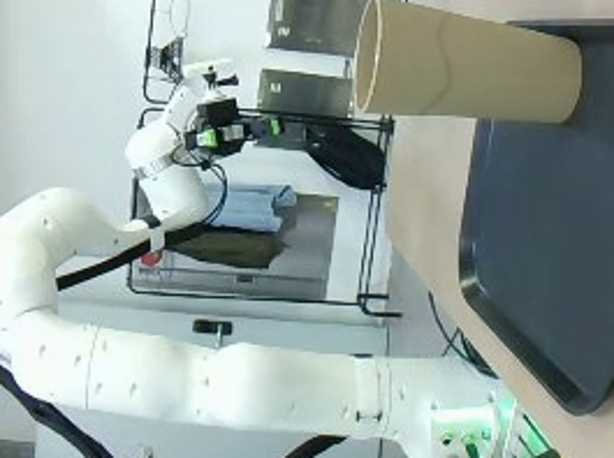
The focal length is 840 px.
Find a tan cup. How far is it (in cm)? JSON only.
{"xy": [427, 61], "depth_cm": 56.3}
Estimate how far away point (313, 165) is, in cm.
440.1
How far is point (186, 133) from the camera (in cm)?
124.1
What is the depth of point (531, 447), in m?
0.96
